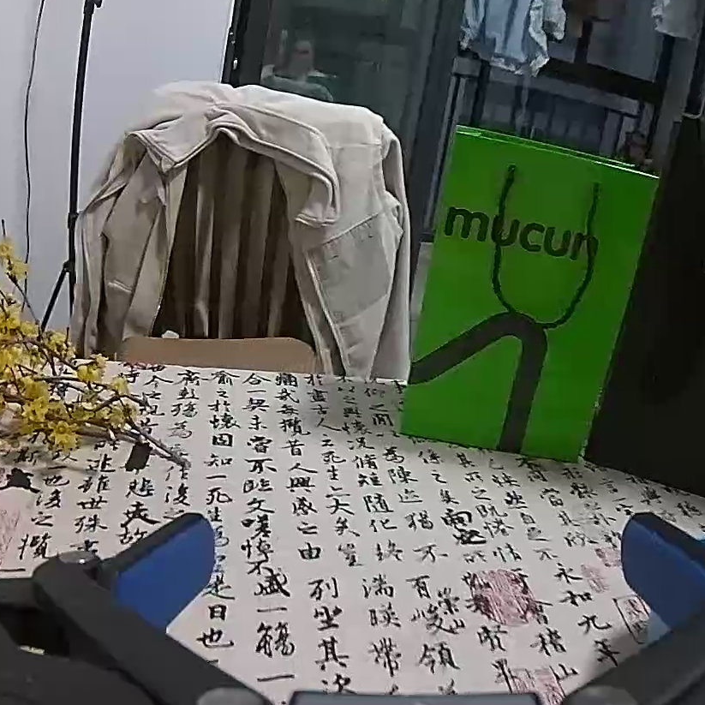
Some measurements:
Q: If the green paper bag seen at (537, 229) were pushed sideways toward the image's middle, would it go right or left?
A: Left.
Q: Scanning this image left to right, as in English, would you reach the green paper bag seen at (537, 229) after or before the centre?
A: After.
